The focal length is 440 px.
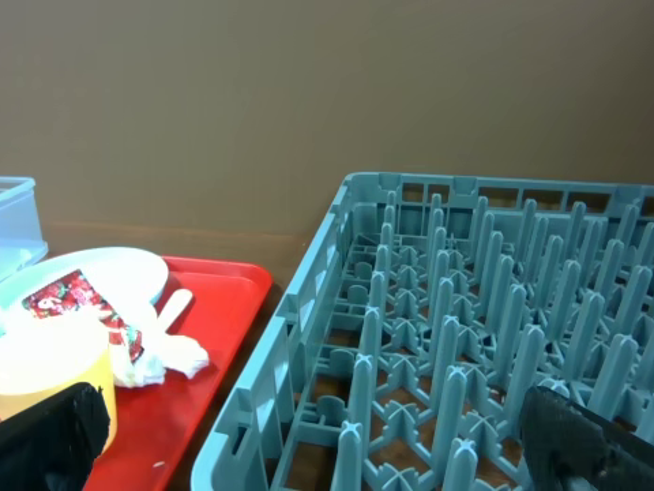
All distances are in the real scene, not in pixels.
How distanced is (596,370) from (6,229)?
63.4 cm

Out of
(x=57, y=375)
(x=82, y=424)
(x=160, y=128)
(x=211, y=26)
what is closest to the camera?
(x=82, y=424)

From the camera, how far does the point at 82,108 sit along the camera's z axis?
615 millimetres

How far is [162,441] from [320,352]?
0.463ft

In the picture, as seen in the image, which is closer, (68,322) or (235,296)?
(68,322)

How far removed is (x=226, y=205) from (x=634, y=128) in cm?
52.7

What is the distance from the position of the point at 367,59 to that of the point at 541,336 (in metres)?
0.39

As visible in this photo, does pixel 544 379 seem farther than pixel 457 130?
No

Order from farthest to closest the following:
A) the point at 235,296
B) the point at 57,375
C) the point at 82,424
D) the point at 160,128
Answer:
1. the point at 160,128
2. the point at 235,296
3. the point at 57,375
4. the point at 82,424

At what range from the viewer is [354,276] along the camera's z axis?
503 millimetres

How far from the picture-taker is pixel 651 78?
501 millimetres

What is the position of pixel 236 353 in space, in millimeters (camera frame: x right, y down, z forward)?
(-83, 98, 399)

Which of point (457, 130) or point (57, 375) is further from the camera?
point (457, 130)

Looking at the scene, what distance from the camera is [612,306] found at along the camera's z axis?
1.487 ft

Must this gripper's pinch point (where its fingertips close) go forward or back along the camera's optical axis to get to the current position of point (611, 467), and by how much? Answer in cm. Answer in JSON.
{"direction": "back", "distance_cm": 2.6}

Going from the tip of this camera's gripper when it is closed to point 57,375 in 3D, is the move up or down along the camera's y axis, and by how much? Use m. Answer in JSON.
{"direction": "down", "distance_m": 0.042}

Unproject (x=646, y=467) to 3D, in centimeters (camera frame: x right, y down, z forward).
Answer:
(4.4, 3.1, 6.3)

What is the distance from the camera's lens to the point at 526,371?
0.30 m

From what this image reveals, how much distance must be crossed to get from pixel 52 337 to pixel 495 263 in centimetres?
41.1

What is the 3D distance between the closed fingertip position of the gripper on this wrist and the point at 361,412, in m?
0.24

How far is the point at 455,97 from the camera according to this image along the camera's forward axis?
1.766ft

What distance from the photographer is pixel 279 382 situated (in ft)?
0.91

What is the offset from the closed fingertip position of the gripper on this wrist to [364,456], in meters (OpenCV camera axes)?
(0.028, 0.102, 0.193)

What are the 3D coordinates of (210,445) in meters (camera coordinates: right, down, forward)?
(-0.052, 0.089, 0.195)

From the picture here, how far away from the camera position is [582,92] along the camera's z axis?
51.7 cm

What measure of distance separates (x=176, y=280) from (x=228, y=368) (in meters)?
0.18

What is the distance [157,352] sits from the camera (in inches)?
14.16
